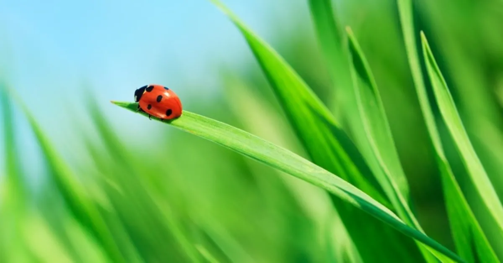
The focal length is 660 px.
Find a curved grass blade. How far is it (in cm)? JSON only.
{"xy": [294, 170], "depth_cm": 9.1}
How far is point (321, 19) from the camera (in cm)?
10.1
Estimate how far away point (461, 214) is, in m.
0.098
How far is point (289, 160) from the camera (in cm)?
9.2
